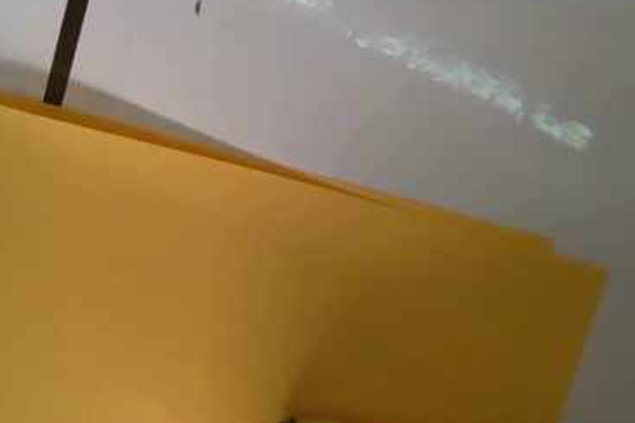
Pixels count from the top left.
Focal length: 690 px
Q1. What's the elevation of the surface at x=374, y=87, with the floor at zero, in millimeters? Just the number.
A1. 0

